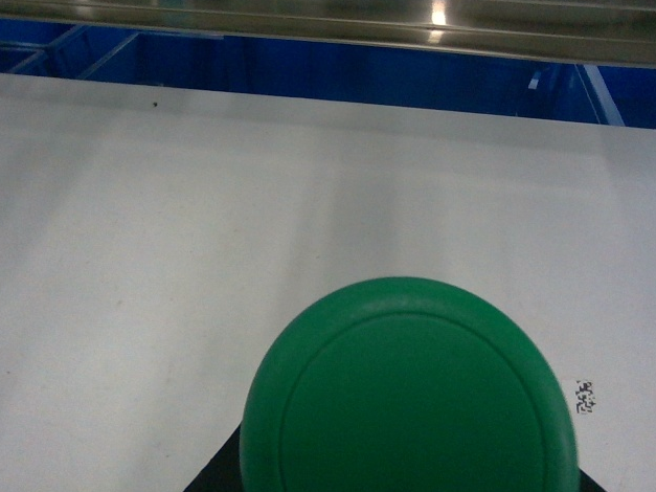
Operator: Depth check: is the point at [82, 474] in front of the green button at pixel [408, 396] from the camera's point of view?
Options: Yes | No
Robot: No
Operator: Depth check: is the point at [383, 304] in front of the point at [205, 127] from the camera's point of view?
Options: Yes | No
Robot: Yes
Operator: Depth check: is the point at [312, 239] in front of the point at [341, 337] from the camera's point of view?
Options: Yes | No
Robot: No
